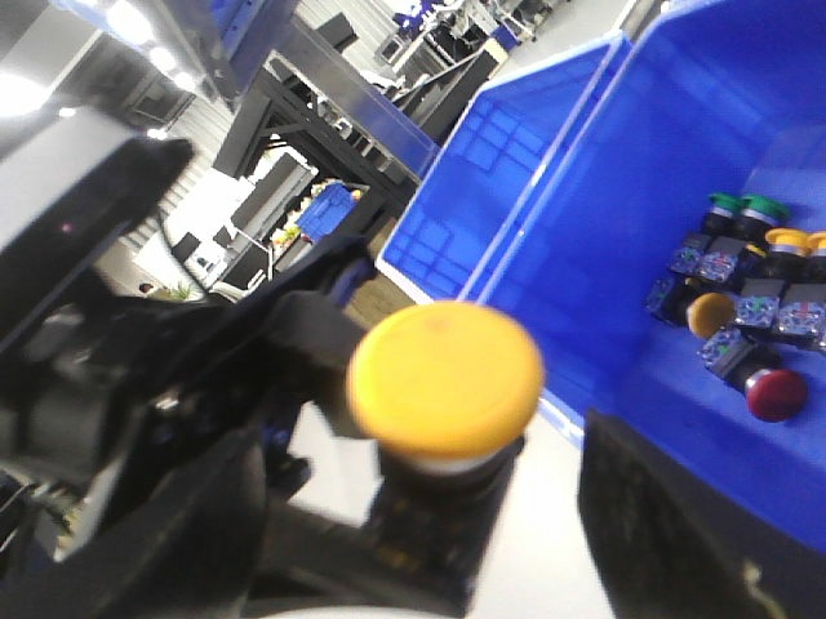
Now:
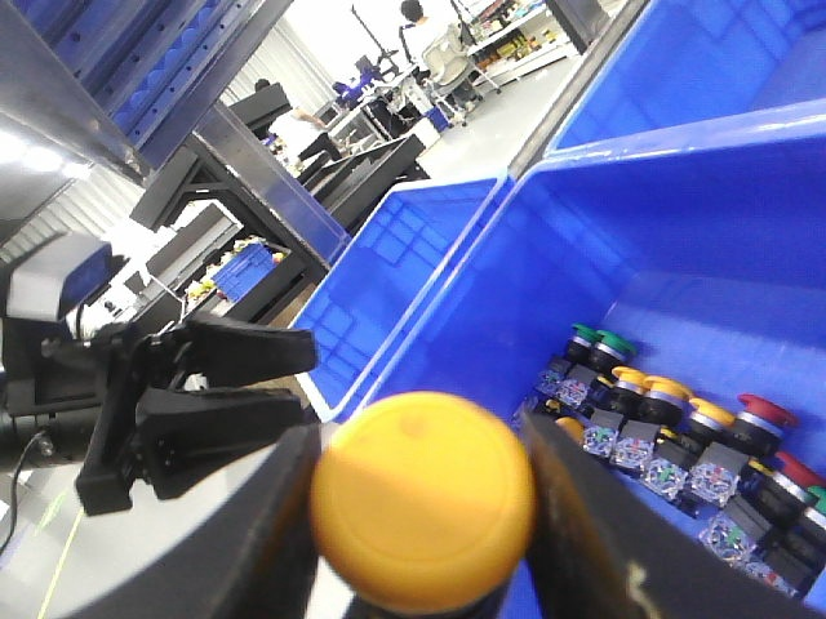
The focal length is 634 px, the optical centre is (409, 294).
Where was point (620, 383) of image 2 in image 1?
[776, 248]
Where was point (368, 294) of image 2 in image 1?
[463, 205]
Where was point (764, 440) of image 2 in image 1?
out of view
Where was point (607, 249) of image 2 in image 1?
[744, 107]
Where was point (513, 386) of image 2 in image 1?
[641, 271]
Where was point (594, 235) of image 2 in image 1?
[729, 92]
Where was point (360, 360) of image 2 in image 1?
[460, 273]
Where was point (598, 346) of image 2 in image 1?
[744, 212]
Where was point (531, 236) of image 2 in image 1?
[656, 100]
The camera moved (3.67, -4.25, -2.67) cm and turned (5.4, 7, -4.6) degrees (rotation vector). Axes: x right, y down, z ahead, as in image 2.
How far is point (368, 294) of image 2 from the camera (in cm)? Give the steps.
Same point in image 1: (463, 205)
Lens distortion: small
With the camera's turn undone = (463, 205) rotated by (-5.4, -7, 4.6) degrees = (390, 267)
Parallax in y = 267 - 294 = -27 px
Pixels from centre = 267 - 294 = -27 px
Depth = (focal length × move down - pixels from centre × move ahead) / parallax = (634 × (-4.25) - (-27) × (-2.67)) / (-27) = (-2694.5 - 72.09) / (-27) = -2766.59 / (-27) = 102.5 cm
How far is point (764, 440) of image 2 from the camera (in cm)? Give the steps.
Same point in image 1: out of view, so can't triangulate
Depth by eye ≈ 40.9 cm
